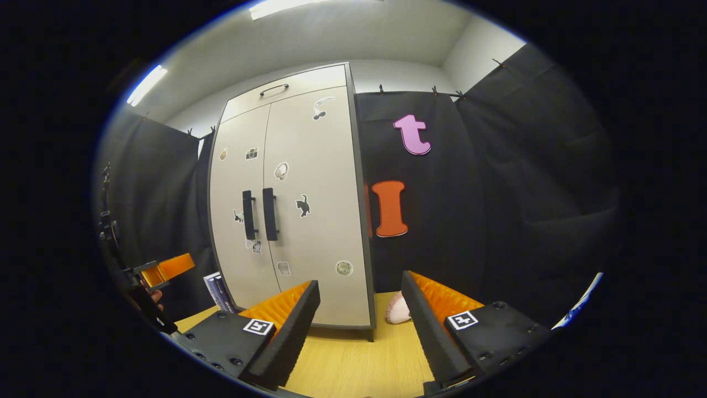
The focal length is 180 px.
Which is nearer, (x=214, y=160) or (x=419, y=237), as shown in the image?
(x=214, y=160)

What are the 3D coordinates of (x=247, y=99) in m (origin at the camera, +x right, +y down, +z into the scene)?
(-0.417, -0.459, 0.477)

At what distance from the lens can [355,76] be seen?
0.97m

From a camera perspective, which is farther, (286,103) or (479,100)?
(479,100)

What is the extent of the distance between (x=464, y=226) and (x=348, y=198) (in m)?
0.78

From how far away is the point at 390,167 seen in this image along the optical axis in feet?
2.94

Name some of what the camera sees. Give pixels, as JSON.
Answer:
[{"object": "tabletop", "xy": [353, 362]}]

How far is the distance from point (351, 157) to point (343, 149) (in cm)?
3.2

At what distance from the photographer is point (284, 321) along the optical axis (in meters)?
0.08

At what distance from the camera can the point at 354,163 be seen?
1.355ft

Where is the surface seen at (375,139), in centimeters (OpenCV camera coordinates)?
(11.6, -39.6, 90.7)

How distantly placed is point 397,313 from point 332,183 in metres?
0.61

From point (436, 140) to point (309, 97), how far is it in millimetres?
760

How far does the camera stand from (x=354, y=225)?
1.335 ft

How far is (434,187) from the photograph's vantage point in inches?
34.33

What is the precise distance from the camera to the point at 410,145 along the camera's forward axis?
893 millimetres

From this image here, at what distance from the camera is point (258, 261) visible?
0.43 meters
